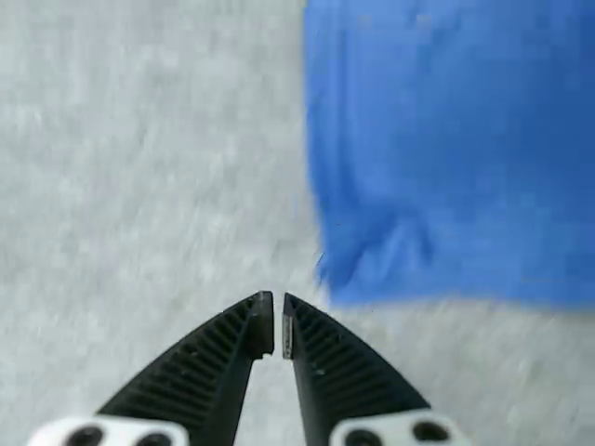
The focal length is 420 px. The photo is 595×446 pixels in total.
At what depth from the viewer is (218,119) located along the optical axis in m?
0.20

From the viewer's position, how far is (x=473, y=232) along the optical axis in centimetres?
20.5

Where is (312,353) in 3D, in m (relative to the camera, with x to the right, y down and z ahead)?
(0.006, 0.032, 0.099)

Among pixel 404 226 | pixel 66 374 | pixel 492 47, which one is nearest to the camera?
pixel 492 47

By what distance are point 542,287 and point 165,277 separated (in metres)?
0.19

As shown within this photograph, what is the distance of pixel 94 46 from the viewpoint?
197mm

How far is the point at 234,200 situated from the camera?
0.21 meters

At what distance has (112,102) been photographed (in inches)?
8.02

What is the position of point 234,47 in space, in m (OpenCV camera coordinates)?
(-0.024, -0.077, 0.192)

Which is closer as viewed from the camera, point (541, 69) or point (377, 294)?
point (541, 69)

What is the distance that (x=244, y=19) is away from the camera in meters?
0.19

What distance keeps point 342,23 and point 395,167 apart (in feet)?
0.22

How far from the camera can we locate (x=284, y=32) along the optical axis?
18.9cm

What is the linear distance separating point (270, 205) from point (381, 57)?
8.6cm

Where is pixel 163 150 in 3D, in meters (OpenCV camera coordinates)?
(-0.061, -0.033, 0.208)

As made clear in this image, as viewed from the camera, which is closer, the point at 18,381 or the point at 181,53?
the point at 181,53

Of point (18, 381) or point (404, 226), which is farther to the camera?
point (18, 381)

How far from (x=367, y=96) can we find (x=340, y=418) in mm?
150

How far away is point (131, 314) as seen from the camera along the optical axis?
23.4 centimetres

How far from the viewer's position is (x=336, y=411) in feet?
0.27

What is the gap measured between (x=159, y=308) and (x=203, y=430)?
166 millimetres

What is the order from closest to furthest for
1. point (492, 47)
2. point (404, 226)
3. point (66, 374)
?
point (492, 47) → point (404, 226) → point (66, 374)

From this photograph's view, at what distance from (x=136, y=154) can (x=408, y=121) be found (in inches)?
5.19
